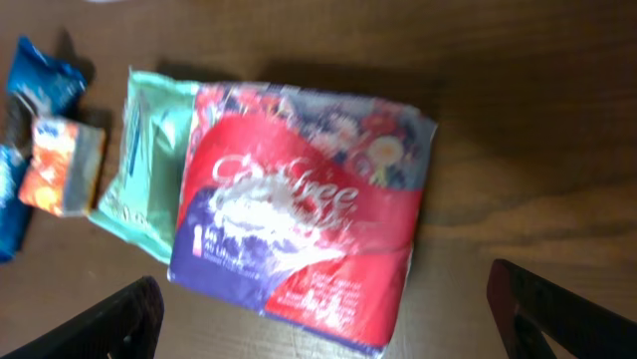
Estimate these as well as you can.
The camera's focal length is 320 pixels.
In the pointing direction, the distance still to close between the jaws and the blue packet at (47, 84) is 19.3 cm.
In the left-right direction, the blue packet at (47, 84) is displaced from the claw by 21.8 cm left.
